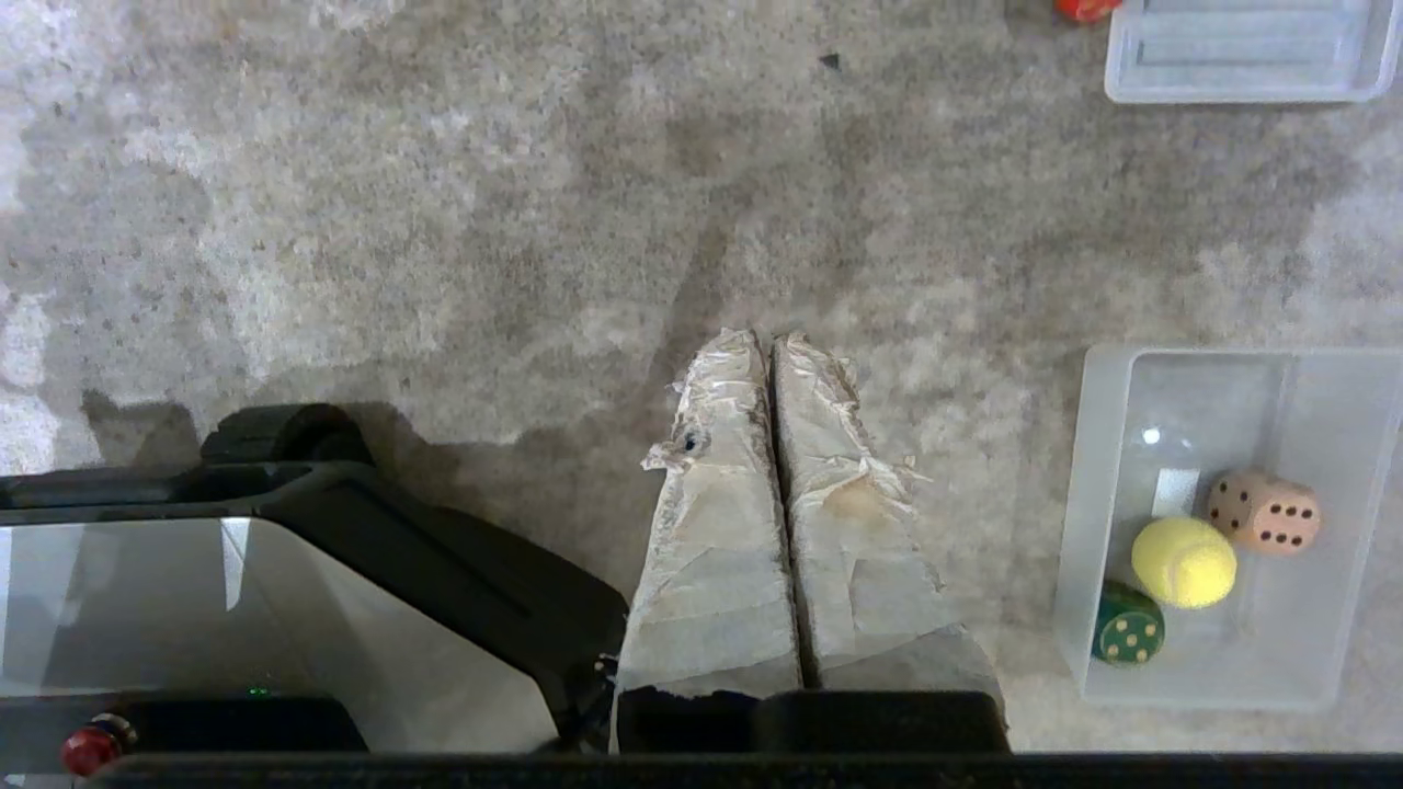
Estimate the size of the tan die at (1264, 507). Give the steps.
True size ≈ 5.5 cm
Endpoints: (1252, 549), (1274, 477)
Apparent size = √((1274 − 1252)² + (549 − 477)²) = 75 px
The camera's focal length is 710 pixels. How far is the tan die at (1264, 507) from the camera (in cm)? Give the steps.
Depth = focal length × true size ÷ apparent size = 710 × 5.5 ÷ 75 = 52.1 cm
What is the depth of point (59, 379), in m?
0.59
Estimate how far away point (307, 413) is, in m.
0.51
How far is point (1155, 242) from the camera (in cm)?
51.5
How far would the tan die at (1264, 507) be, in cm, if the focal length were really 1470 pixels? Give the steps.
Depth = focal length × true size ÷ apparent size = 1470 × 5.5 ÷ 75 = 107.8 cm
